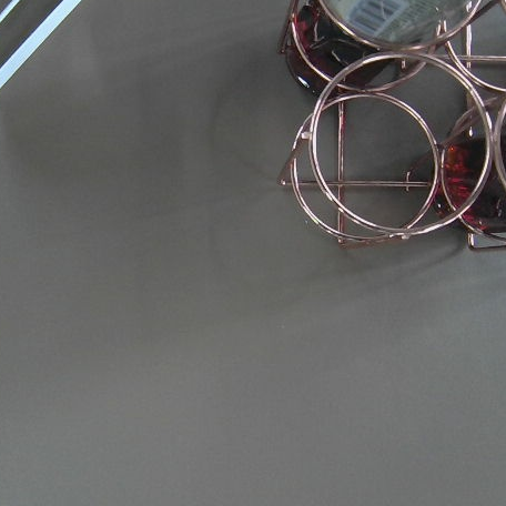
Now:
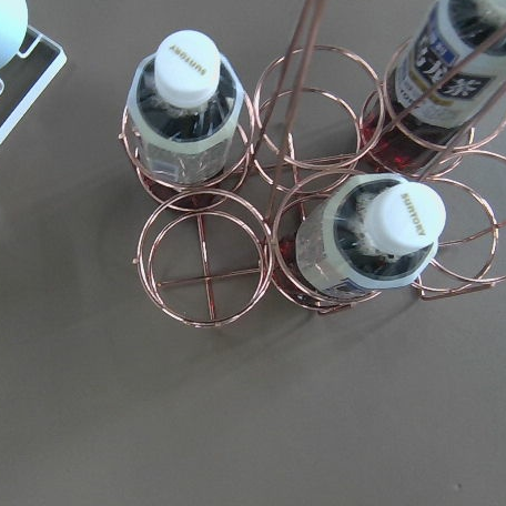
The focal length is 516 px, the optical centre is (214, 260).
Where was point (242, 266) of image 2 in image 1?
[384, 177]
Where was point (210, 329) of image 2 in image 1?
[337, 245]
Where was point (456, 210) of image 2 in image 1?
out of view
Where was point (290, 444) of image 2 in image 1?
[409, 394]
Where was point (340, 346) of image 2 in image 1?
[487, 291]
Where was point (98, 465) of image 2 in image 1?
[181, 383]
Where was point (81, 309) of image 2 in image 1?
[182, 198]
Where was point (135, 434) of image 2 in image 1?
[229, 355]
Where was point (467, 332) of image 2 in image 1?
out of view
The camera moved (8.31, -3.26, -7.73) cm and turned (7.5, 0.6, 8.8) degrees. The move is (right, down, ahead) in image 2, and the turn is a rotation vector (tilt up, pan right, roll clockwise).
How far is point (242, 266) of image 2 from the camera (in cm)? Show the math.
Match in image 1: (384, 177)
Lens distortion: small
Corrected for the turn = (384, 177) rotated by (-7.5, -0.6, -8.8) degrees = (366, 221)
Disparity in x = 366 − 242 = 124 px
Pixels from centre = 366 − 214 = 152 px
Depth = (focal length × move right − pixels from centre × move ahead) / disparity = (516 × 8.31 − 152 × (-7.73)) / 124 = (4287.96 − (-1174.96)) / 124 = 5462.92 / 124 = 44.1 cm
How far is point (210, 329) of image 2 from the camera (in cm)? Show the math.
Match in image 1: (337, 245)
Lens distortion: small
Corrected for the turn = (337, 245) rotated by (-7.5, -0.6, -8.8) degrees = (333, 294)
Disparity in x = 333 − 210 = 123 px
Pixels from centre = 333 − 214 = 119 px
Depth = (focal length × move right − pixels from centre × move ahead) / disparity = (516 × 8.31 − 119 × (-7.73)) / 123 = (4287.96 − (-919.87)) / 123 = 5207.83 / 123 = 42.3 cm
